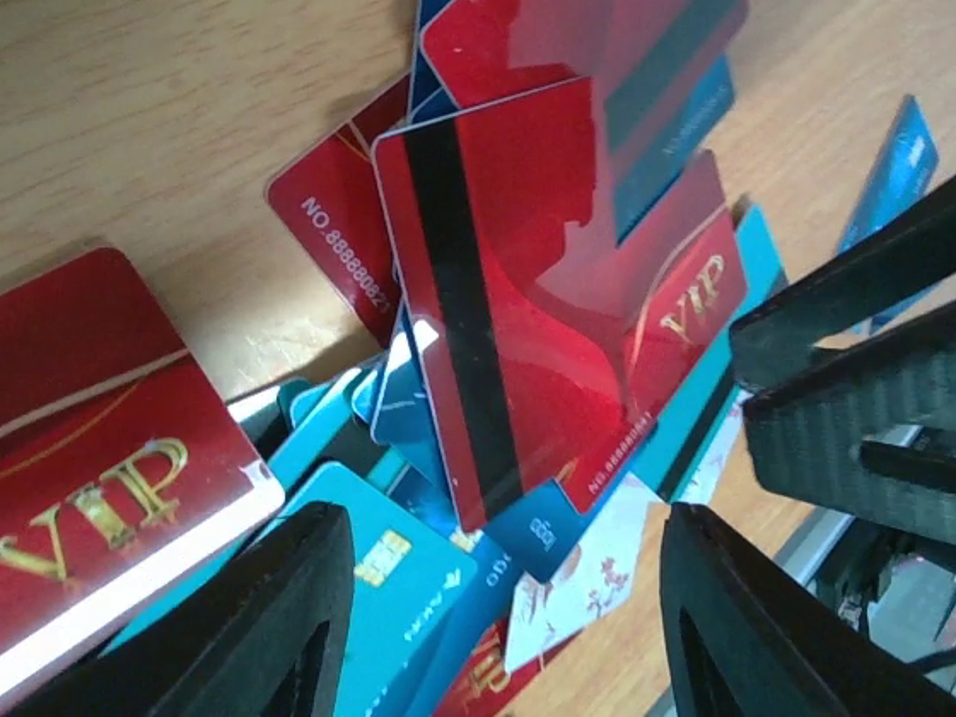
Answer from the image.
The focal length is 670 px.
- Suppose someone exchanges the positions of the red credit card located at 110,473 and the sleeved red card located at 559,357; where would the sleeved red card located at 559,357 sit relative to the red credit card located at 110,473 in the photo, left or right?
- Left
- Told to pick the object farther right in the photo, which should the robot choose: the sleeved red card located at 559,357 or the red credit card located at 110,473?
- The sleeved red card
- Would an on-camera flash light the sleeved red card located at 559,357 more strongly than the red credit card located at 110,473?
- No
